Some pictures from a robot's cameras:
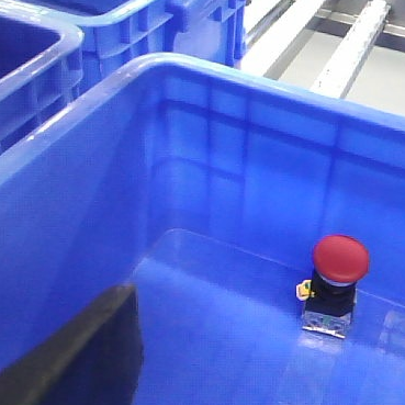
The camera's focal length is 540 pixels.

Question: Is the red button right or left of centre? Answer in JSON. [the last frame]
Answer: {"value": "right"}

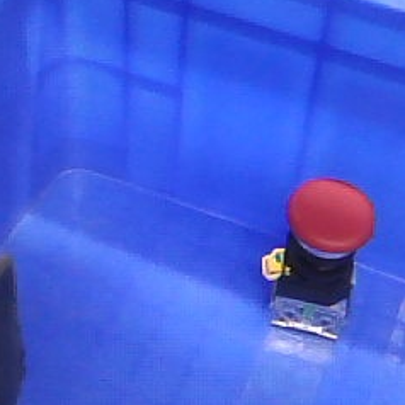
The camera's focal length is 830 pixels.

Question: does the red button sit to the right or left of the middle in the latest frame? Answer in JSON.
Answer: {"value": "right"}

